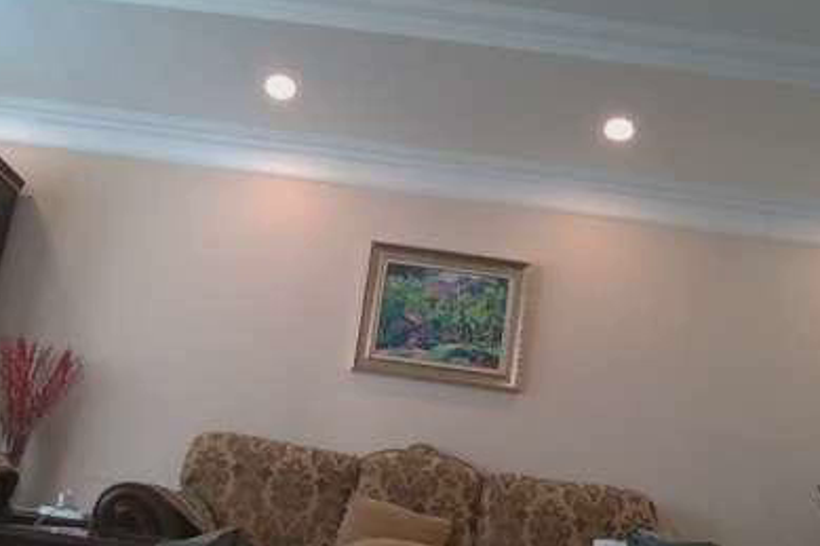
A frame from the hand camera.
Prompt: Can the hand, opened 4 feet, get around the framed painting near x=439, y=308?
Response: yes

